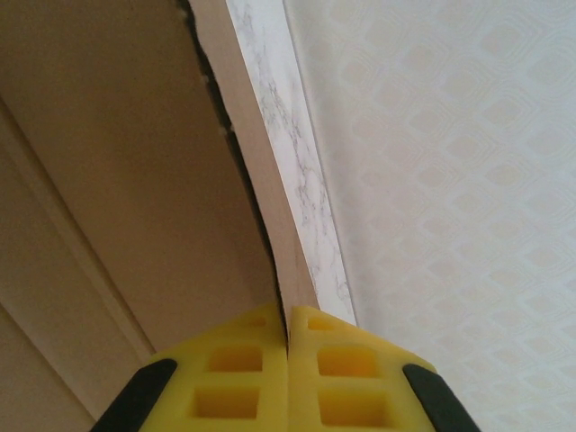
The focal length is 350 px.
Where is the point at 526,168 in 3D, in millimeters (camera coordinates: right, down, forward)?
(236, -45, 344)

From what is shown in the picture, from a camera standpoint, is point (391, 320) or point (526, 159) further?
point (391, 320)

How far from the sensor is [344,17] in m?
0.371

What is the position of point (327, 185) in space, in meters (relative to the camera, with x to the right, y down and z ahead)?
(0.054, -0.039, 0.476)

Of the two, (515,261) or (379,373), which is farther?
(515,261)

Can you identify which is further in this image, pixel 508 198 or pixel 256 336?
pixel 508 198

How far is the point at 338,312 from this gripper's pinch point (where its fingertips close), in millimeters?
406

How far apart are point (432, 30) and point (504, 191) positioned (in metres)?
0.178

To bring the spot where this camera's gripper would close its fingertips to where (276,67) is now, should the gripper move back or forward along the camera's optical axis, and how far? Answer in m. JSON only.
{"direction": "forward", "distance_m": 0.265}

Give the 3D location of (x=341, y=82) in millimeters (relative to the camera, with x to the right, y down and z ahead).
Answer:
(63, -153, 406)

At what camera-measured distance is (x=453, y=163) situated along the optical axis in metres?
0.379

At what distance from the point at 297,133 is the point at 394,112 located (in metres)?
0.110

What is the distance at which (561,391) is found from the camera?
1.435 ft

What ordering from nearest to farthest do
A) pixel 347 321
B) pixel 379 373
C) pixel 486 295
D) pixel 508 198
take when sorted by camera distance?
pixel 379 373, pixel 508 198, pixel 486 295, pixel 347 321

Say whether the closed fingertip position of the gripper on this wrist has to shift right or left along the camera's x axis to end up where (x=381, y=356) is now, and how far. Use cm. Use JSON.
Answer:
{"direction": "right", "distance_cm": 1.7}

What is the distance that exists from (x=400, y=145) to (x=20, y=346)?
1.240 ft

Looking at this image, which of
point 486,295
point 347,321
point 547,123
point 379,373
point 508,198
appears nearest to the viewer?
point 379,373

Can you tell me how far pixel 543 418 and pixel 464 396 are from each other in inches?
3.74

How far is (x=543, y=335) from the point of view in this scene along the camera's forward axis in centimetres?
41.5

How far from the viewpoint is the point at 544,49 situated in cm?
29.6

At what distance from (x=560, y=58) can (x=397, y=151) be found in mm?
163

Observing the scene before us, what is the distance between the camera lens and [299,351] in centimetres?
6.8

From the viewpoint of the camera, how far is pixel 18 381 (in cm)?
18.2

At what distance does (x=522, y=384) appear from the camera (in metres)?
0.463

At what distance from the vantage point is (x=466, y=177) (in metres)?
0.379

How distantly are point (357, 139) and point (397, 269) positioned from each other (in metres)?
0.188

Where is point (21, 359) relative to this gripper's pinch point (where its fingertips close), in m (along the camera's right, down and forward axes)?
(-0.140, 0.046, 0.087)
